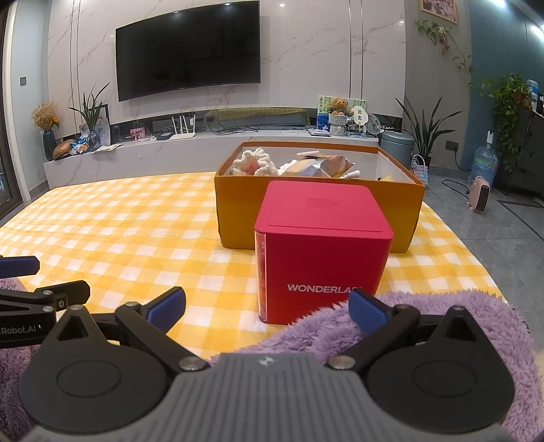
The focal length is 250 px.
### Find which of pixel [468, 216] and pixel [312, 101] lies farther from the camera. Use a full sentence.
Of pixel [468, 216] and pixel [312, 101], the one sitting further away is pixel [312, 101].

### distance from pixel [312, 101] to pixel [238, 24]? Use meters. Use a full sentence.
The segment joining pixel [312, 101] and pixel [238, 24] has a length of 0.83 m.

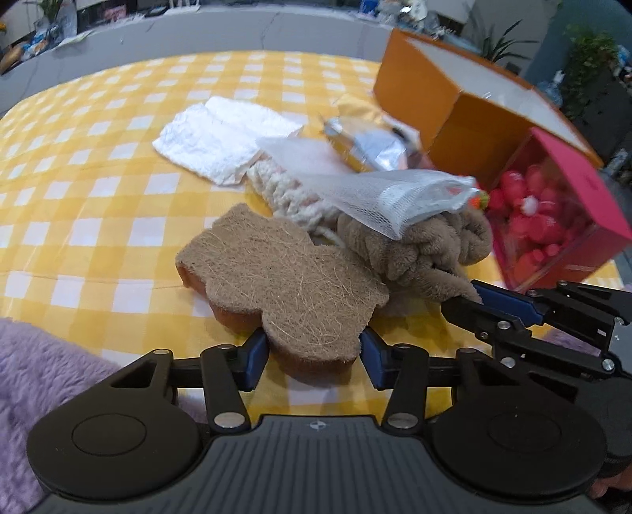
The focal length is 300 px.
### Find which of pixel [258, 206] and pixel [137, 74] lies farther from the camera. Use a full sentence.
Of pixel [258, 206] and pixel [137, 74], the one sitting further away is pixel [137, 74].

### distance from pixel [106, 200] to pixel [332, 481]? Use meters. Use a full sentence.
The segment joining pixel [106, 200] and pixel [332, 481] has a length of 0.27 m.

